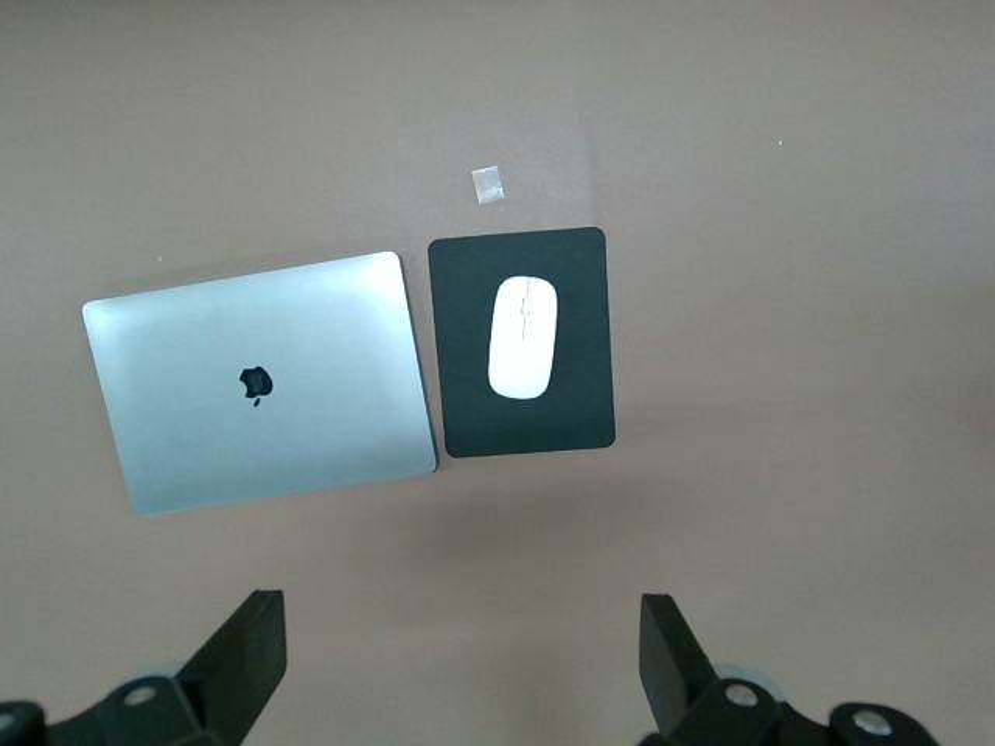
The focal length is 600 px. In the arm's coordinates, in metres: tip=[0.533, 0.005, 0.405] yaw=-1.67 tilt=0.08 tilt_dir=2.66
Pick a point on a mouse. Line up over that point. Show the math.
Mouse: pixel (523, 325)
Where the gripper would land: (505, 373)
Offset right in the picture: about 0.018 m
Offset up in the picture: about 0.045 m
Picture right, in the arm's axes = (cos(yaw), sin(yaw)) = (cos(-1.67), sin(-1.67)) = (-0.099, -0.995)
Picture up, in the arm's axes = (-sin(yaw), cos(yaw)) = (0.995, -0.099)
Move = offset right * picture right + offset up * picture up = 0.018 * (-0.099, -0.995) + 0.045 * (0.995, -0.099) = (0.043, -0.022) m
Target = tip + move = (0.533, 0.005) + (0.043, -0.022) = (0.576, -0.017) m
Length of the move = sqrt(0.043^2 + (-0.022)^2) = 0.048 m
Already lined up (within 0.02 m)? 0.048 >= 0.02, so no
